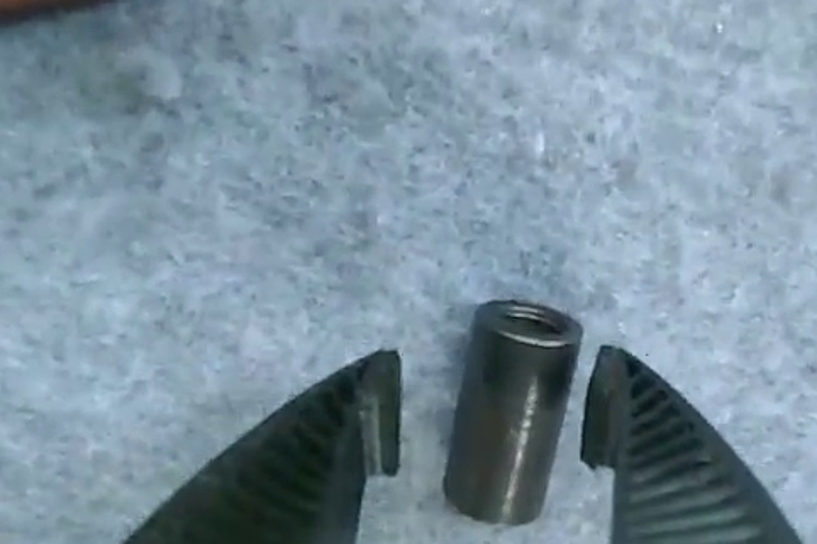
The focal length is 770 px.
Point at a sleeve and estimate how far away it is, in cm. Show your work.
Pixel: (512, 410)
Opposite edges: (487, 520), (533, 303)
Span in the image = √((533 − 487)² + (520 − 303)²) = 222 px
Actual span ≈ 3.6 cm
Distance from the camera = focal length × actual span / span in the image = 770 × 3.6 / 222 = 12.5 cm
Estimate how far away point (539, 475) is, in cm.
12.4
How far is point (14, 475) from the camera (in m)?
0.137
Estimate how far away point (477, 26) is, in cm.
12.3
